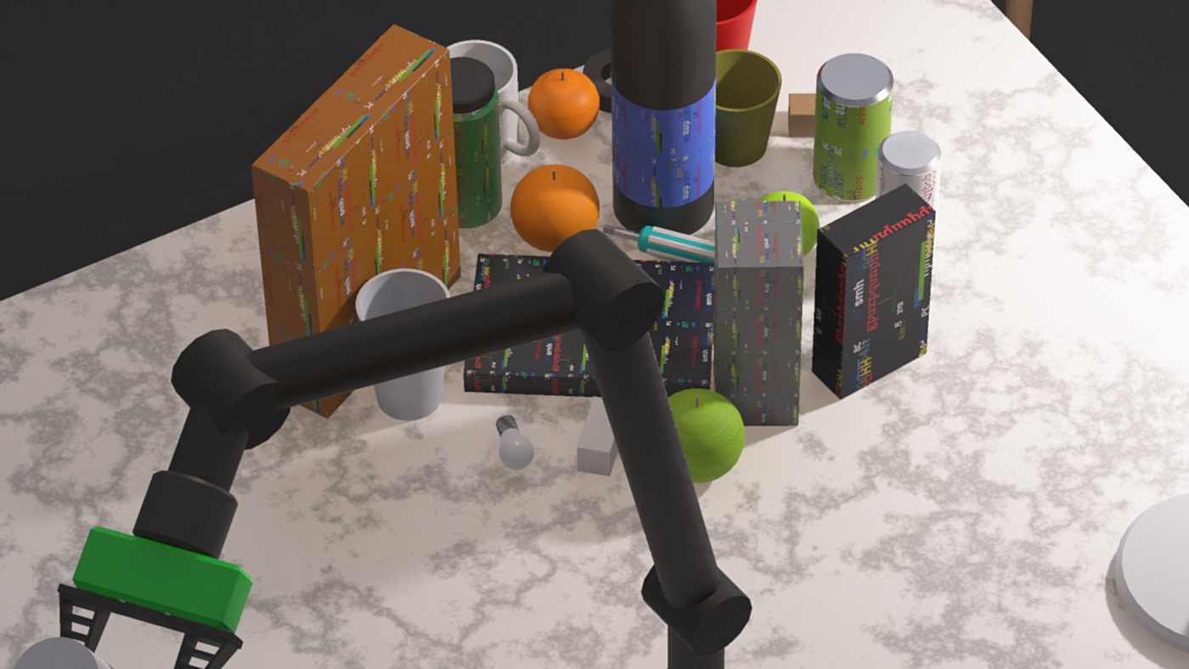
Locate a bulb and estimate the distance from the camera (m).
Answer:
(513, 444), 3.435 m

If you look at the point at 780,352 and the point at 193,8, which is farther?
the point at 193,8

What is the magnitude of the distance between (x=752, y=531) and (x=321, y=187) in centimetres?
44.8

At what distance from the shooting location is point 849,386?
349.7 cm

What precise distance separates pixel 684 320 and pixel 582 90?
0.865 ft

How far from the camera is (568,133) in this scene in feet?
12.109

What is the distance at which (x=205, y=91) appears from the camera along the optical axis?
4.684 m

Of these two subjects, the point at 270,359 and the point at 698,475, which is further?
the point at 698,475

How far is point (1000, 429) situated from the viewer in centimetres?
347.9

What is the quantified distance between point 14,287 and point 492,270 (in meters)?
1.046

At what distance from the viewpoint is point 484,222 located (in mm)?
3637

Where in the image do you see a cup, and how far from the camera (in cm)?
(744, 105), 371.2 cm

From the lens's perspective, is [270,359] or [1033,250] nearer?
[270,359]

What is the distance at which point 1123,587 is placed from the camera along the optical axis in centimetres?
334.2

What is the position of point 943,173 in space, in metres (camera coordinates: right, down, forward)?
(0.305, -0.140, 3.684)

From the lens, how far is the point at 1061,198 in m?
3.661

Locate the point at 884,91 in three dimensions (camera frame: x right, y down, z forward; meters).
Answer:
(0.246, -0.206, 3.581)

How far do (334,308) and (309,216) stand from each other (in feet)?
0.411

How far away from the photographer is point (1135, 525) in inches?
133.17
